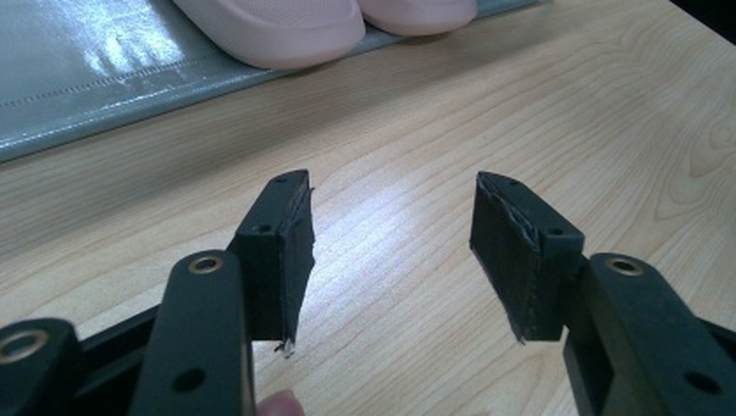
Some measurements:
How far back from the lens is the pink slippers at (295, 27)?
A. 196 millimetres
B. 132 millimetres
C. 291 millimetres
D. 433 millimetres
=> A
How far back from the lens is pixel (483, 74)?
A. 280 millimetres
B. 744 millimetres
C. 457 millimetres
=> A
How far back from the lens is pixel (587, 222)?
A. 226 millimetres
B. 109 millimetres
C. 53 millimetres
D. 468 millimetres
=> A
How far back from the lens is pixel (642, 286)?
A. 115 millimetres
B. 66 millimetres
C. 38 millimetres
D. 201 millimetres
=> B
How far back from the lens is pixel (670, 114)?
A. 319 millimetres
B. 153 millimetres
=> A
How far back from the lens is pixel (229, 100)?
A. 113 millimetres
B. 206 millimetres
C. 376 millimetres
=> B
